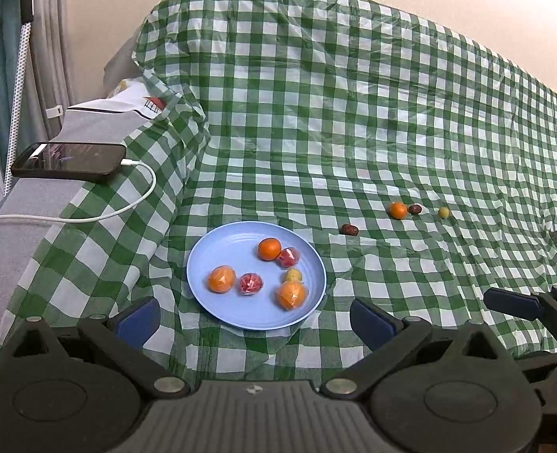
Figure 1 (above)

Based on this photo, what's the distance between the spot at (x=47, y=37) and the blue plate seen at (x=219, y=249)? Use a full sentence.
As the crow flies, the spot at (x=47, y=37) to the blue plate seen at (x=219, y=249) is 835 millimeters.
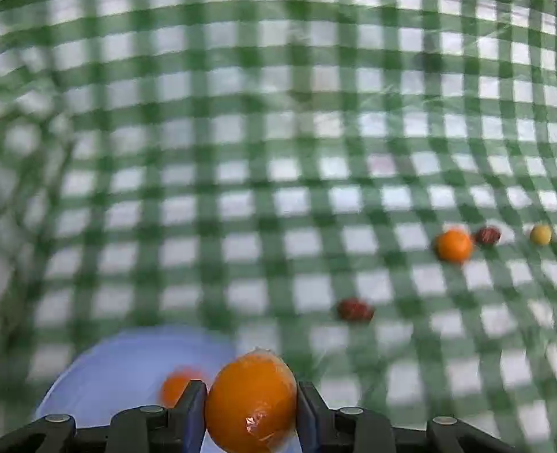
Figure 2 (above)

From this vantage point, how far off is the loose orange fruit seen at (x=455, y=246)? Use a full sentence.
The range from the camera to the loose orange fruit seen at (x=455, y=246) is 419 millimeters.
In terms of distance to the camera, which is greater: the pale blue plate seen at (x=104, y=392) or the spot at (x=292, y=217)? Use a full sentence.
Given the pale blue plate seen at (x=104, y=392) and the spot at (x=292, y=217), the farther one from the lens is the spot at (x=292, y=217).
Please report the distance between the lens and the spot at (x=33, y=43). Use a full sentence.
The spot at (x=33, y=43) has a depth from the camera of 422 millimeters.
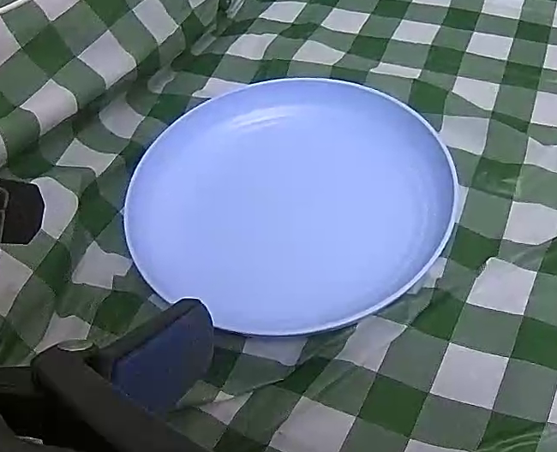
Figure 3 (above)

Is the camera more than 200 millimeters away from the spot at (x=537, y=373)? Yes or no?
yes
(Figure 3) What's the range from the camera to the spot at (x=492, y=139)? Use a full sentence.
The depth of the spot at (x=492, y=139) is 408 millimeters.
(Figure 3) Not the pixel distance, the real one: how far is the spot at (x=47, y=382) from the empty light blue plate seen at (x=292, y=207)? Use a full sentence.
Taking depth into account, the spot at (x=47, y=382) and the empty light blue plate seen at (x=292, y=207) are 313 millimeters apart.
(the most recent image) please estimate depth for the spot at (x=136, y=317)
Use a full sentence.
The distance between the lens and the spot at (x=136, y=317) is 346 millimeters.
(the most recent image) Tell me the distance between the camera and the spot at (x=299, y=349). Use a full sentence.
Seen from the camera, the spot at (x=299, y=349) lies at a depth of 333 millimeters.
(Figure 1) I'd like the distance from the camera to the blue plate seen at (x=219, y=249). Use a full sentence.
The distance from the camera to the blue plate seen at (x=219, y=249) comes out to 444 millimeters.
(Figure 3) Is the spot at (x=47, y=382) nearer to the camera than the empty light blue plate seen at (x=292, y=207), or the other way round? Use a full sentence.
Of the spot at (x=47, y=382) and the empty light blue plate seen at (x=292, y=207), the one nearer the lens is the spot at (x=47, y=382).
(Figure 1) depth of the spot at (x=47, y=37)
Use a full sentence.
The estimated depth of the spot at (x=47, y=37) from the camera is 515 millimeters.
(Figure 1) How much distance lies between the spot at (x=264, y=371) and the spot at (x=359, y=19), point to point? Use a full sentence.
The distance from the spot at (x=264, y=371) to the spot at (x=359, y=19) is 765 millimeters.
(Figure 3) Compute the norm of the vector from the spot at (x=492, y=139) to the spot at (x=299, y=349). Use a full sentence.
The estimated distance from the spot at (x=299, y=349) to the spot at (x=492, y=139) is 195 millimeters.
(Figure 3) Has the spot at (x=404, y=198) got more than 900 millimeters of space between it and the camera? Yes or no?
no
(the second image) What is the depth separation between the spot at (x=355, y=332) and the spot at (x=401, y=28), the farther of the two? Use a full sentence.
Along the depth axis, the spot at (x=401, y=28) lies beyond the spot at (x=355, y=332) by 136 millimeters.
